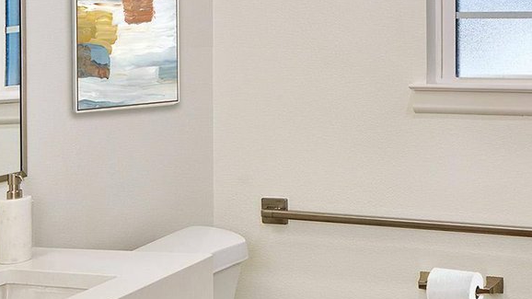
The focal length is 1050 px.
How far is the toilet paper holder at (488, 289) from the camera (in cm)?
270.3
